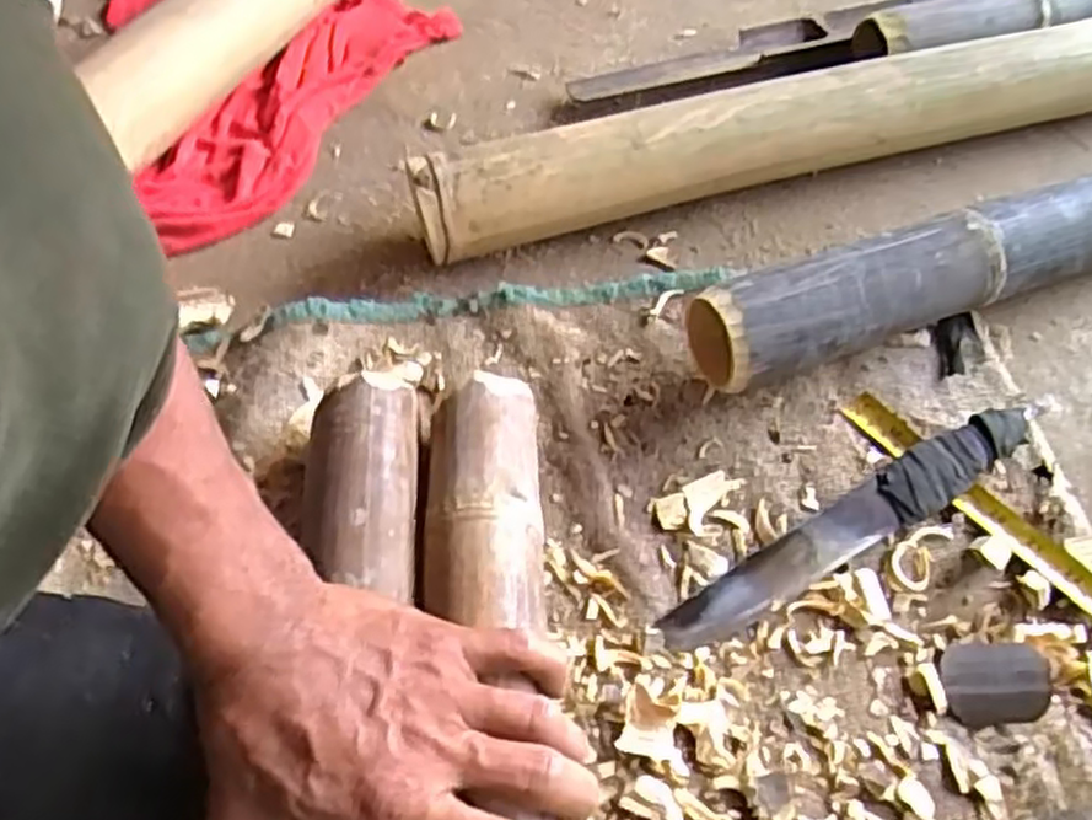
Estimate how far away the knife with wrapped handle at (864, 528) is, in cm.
52.0
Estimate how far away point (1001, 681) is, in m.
0.474
